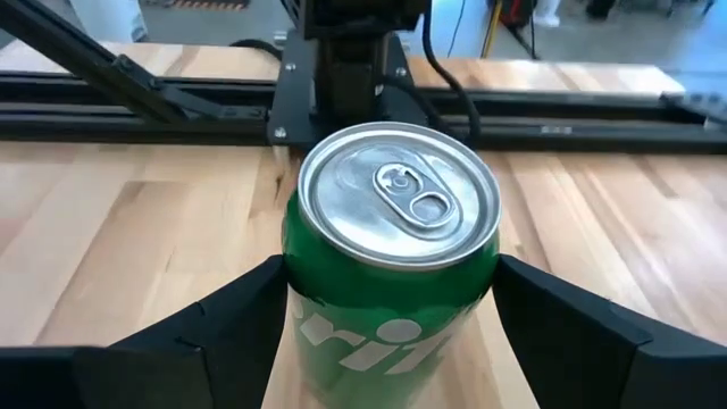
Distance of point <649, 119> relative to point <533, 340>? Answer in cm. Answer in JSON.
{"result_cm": 38.6}
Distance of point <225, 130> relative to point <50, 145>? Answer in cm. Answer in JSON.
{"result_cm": 13.7}
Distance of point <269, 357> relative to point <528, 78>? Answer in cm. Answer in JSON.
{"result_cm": 44.0}
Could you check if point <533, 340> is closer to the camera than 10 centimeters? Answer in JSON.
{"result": true}
